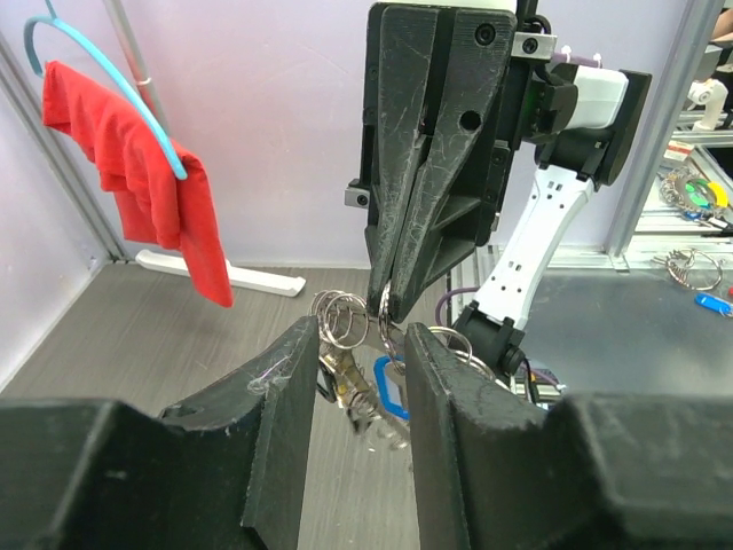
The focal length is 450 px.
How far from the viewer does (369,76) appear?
7.68 inches

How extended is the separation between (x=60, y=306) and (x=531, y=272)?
0.839 meters

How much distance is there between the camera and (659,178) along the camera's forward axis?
37.78 inches

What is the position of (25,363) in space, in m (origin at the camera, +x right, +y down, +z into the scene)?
(-0.575, 0.146, 0.748)

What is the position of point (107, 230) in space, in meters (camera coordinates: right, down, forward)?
(-0.542, -0.096, 0.931)

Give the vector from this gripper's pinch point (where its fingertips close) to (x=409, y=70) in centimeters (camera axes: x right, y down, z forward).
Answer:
(1.9, -9.7, 2.4)

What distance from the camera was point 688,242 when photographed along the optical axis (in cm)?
81.8

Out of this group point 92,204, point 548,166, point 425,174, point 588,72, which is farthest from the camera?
point 92,204

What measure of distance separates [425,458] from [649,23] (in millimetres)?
698

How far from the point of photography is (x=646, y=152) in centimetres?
67.2

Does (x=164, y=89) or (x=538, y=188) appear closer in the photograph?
(x=538, y=188)

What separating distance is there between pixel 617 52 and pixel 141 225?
0.739m

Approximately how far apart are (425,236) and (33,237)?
2.903ft

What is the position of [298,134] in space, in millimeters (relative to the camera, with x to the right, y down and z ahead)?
(-114, -237, 747)

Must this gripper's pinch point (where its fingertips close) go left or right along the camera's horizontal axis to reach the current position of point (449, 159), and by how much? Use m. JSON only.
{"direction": "right", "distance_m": 0.034}

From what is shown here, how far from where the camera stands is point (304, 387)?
0.120 m

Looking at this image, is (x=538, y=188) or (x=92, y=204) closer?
(x=538, y=188)

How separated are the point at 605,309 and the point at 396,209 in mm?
673

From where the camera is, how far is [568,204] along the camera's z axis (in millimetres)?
511

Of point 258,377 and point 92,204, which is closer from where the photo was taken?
point 258,377

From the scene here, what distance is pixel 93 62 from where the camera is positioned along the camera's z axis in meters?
0.698

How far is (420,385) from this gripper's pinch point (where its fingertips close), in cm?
4.6

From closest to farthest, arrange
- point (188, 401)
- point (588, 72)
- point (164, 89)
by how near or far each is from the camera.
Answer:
point (188, 401)
point (588, 72)
point (164, 89)

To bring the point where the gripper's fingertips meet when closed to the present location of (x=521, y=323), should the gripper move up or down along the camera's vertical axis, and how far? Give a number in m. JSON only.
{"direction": "down", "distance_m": 0.039}

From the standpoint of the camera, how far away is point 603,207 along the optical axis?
0.769m

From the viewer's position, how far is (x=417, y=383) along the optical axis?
112mm

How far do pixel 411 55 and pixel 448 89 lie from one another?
0.064ft
